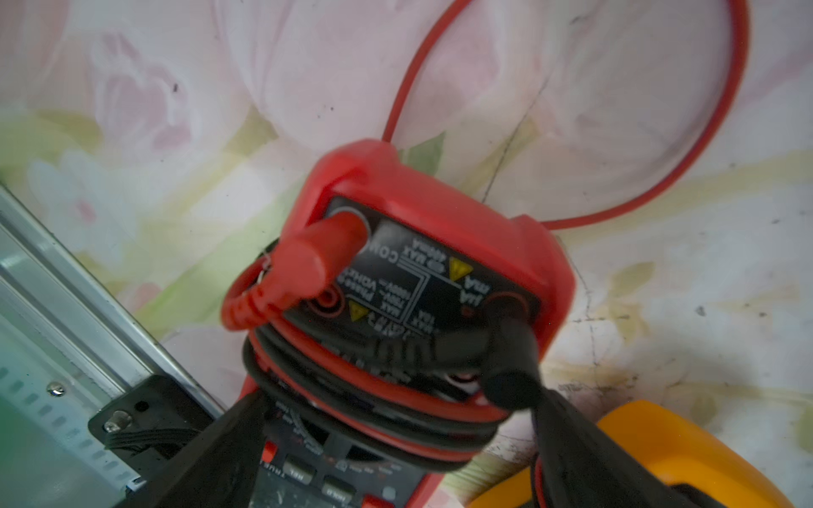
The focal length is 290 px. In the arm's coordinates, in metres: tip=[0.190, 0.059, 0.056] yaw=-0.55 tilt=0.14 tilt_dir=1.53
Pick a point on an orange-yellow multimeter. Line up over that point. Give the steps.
Orange-yellow multimeter: pixel (676, 450)
Spot straight below the gripper: (407, 323)
Error right in the image ≈ 0.100 m
Error up in the image ≈ -0.022 m
Image right, in the arm's axes = (cos(yaw), sin(yaw)) = (cos(-0.55), sin(-0.55)) = (0.853, -0.523)
Image up, in the arm's axes = (-sin(yaw), cos(yaw)) = (0.523, 0.853)
Move = error right × image right + error up × image up = 0.100 × (0.853, -0.523) + (-0.022) × (0.523, 0.853) = (0.074, -0.071) m
Target = tip + move = (0.190, 0.059) + (0.074, -0.071) = (0.264, -0.012) m
Length of the move = √(0.074² + (-0.071)²) = 0.103 m
Lined up to begin with (within 0.02 m)? 0.103 ≥ 0.02, so no
